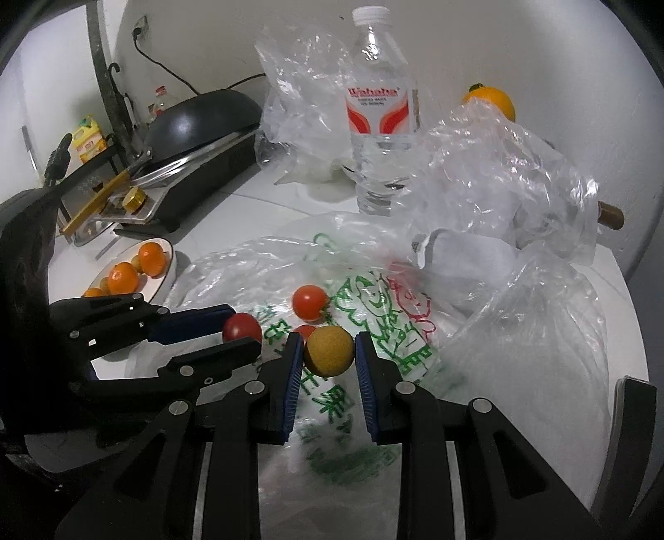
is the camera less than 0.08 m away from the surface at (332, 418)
no
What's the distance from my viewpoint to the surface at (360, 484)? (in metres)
approximately 0.107 m
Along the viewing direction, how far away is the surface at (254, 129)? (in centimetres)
approximately 43.9 cm
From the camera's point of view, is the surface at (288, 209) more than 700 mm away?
no
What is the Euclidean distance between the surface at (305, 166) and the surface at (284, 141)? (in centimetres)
approximately 10.1 cm
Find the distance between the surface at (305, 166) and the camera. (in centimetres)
approximately 35.7 cm
